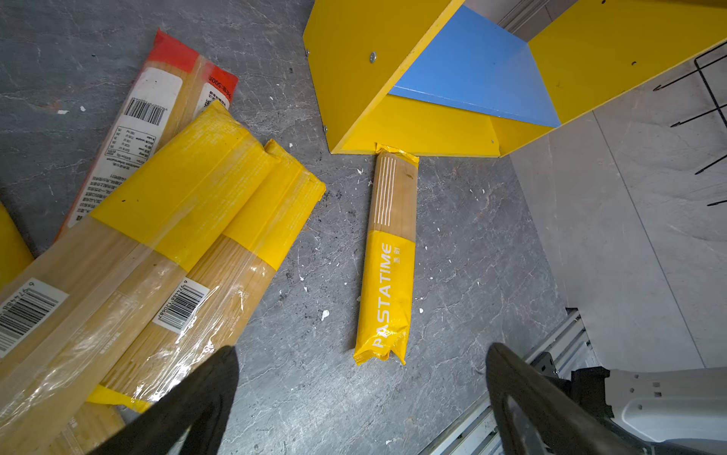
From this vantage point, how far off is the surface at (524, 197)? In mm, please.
739 mm from the camera.

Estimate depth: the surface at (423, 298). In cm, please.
Its depth is about 40.4 cm.

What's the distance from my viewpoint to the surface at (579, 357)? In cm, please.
59.7 cm.

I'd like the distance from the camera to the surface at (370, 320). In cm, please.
It's 31.5 cm away.

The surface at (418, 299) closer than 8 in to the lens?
no

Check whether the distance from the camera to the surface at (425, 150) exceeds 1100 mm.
no

